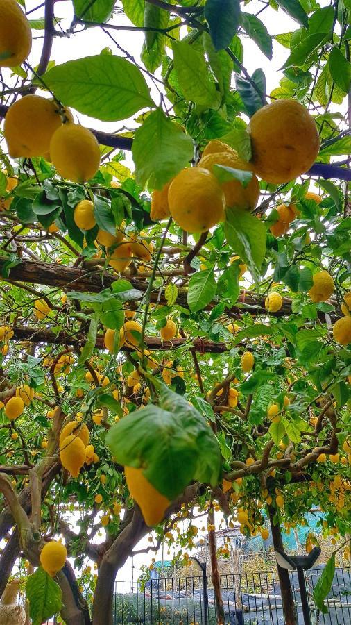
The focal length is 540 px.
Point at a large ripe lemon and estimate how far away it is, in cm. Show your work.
Location: (283, 141)
Edge pixels: (279, 183), (286, 99)
Size in pixels = sqrt((286 - 279)^2 + (183 - 99)^2) = 84 px
True size: about 9.4 cm
Distance = focal length * true size / size in pixels = 540 * 9.4 / 84 = 60.4 cm
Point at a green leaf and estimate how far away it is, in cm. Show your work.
Location: (167, 444)
Edge pixels: (120, 421), (220, 469)
Size in pixels = sqrt((220 - 120)^2 + (469 - 421)^2) = 111 px
True size: about 8.3 cm
Distance = focal length * true size / size in pixels = 540 * 8.3 / 111 = 40.4 cm
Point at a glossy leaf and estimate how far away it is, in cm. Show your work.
Location: (101, 86)
Edge pixels: (44, 78), (150, 96)
Size in pixels = sqrt((150 - 44)^2 + (96 - 78)^2) = 108 px
True size: about 11.1 cm
Distance = focal length * true size / size in pixels = 540 * 11.1 / 108 = 55.5 cm
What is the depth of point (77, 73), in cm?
55.4
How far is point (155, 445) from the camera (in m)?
0.397
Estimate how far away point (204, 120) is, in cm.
74.0
